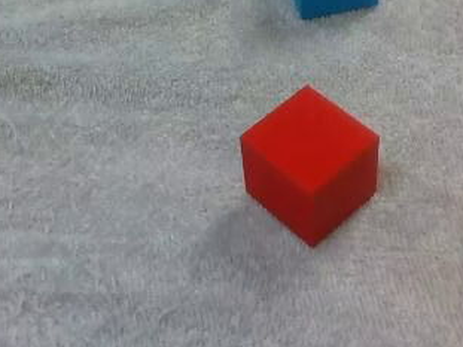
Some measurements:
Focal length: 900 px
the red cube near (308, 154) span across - 5.4 centimetres
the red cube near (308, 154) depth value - 35.6 centimetres
